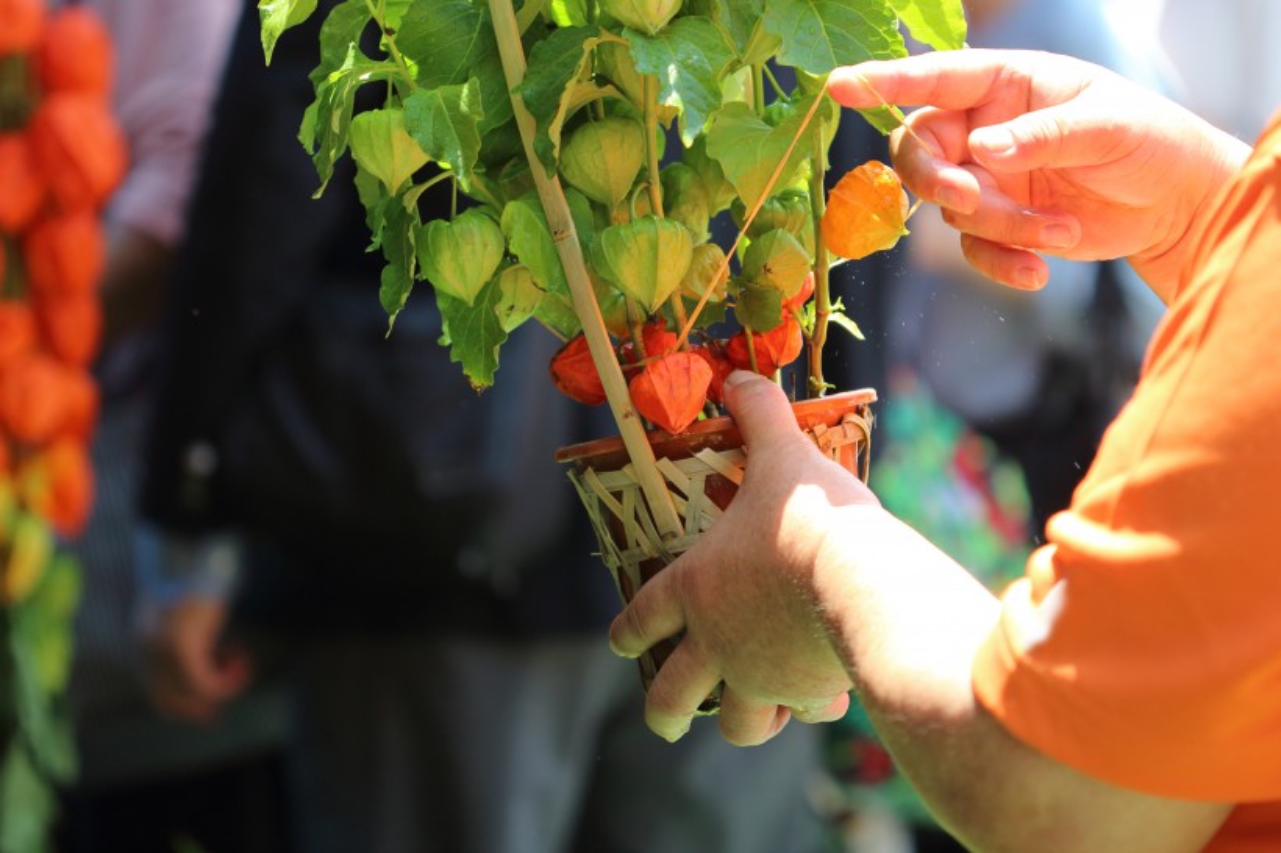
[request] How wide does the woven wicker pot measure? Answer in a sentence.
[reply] The width across the woven wicker pot works out to 0.141m.
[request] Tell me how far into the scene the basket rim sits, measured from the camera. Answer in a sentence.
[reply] In camera coordinates, the basket rim has a depth of 0.966m.
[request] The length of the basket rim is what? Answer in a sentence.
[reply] The actual length of the basket rim is close to 0.144m.
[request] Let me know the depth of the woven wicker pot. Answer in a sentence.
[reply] The picture puts the woven wicker pot at a depth of 0.964m.
